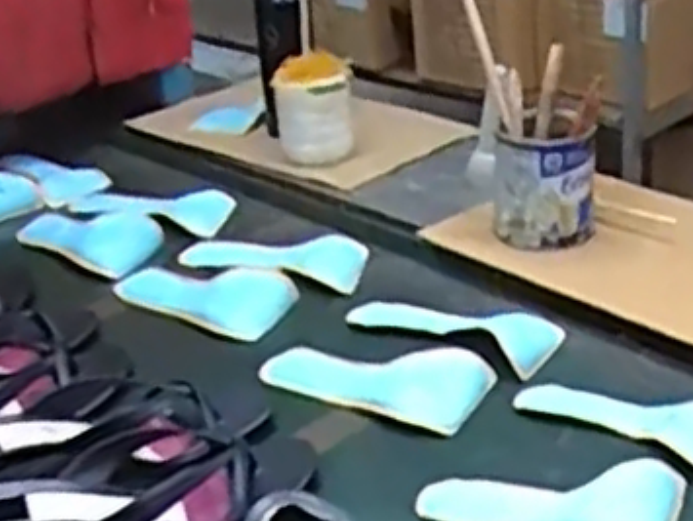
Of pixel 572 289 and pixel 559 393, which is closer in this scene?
pixel 559 393

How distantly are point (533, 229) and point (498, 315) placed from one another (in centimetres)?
10.6

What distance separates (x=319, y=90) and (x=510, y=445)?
2.099ft

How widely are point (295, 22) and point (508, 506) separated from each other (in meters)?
0.869

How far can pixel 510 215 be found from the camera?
3.915ft

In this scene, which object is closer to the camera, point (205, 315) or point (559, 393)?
point (559, 393)

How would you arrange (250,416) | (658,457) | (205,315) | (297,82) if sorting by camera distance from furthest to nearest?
(297,82)
(205,315)
(250,416)
(658,457)

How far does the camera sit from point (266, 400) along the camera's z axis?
3.309ft

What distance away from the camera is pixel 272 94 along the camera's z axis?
4.956 feet

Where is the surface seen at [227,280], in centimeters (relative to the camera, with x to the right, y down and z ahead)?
(-12.2, 2.0, 122.0)

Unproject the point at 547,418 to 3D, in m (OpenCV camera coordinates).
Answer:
(0.164, 0.129, 0.953)

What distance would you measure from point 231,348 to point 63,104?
2.201ft

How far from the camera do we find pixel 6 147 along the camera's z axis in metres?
1.596

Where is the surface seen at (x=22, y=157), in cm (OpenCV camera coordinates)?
(-42.8, -13.7, 158.3)

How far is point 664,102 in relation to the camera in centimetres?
257.5

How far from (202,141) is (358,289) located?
0.582 metres

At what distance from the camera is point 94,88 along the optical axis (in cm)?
167.1

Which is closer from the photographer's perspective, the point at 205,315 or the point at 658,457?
the point at 658,457

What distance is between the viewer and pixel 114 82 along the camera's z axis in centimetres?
170.9

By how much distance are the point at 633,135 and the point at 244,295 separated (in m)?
1.528

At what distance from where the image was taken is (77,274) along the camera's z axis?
1316mm

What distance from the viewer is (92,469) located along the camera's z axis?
875 millimetres

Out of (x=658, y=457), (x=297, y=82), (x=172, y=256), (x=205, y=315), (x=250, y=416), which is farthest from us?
(x=297, y=82)
